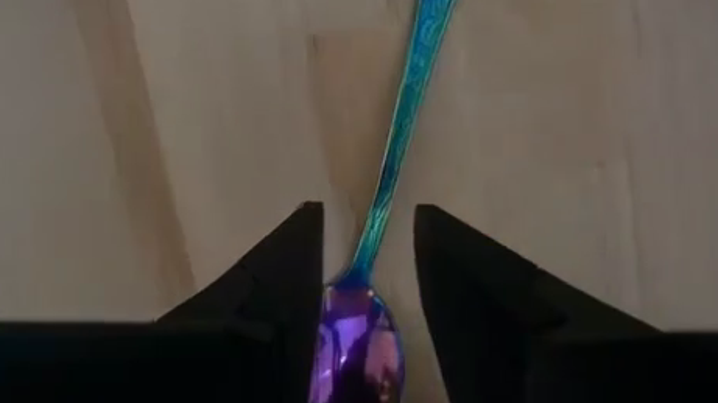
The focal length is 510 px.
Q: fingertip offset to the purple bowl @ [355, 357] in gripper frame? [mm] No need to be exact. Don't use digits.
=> left three millimetres, down fifty millimetres, forward seventeen millimetres
